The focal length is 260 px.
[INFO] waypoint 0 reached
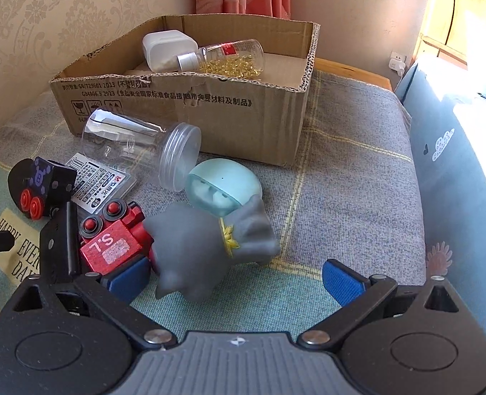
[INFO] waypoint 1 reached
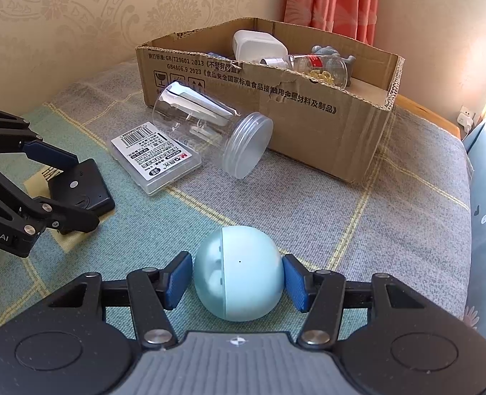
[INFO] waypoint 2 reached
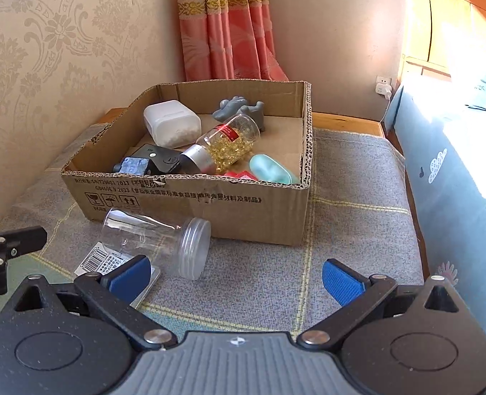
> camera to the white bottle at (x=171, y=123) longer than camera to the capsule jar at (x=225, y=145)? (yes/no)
yes
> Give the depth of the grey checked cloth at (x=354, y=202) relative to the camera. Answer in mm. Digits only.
287
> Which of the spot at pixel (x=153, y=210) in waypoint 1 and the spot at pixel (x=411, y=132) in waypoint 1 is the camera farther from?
spot at pixel (x=411, y=132) in waypoint 1
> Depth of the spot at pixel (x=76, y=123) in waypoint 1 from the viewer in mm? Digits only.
273
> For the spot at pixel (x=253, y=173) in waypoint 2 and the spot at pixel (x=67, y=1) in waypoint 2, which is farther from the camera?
spot at pixel (x=67, y=1) in waypoint 2
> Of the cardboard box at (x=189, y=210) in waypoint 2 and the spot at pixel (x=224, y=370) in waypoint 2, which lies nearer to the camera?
spot at pixel (x=224, y=370) in waypoint 2
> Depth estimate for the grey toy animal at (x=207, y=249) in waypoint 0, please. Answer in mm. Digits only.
134
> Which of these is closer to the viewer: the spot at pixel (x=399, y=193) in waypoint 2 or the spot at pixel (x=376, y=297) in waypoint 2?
spot at pixel (x=376, y=297) in waypoint 2
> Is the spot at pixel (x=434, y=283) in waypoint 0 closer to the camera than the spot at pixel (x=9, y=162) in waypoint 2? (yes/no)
yes
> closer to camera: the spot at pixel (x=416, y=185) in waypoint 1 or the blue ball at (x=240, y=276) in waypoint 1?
blue ball at (x=240, y=276) in waypoint 1
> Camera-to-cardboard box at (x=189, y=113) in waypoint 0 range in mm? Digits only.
200
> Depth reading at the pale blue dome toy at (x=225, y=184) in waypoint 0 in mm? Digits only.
189
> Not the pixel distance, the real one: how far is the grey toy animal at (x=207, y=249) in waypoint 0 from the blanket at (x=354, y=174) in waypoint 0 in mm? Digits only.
160
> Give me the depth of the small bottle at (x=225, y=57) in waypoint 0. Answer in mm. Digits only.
249
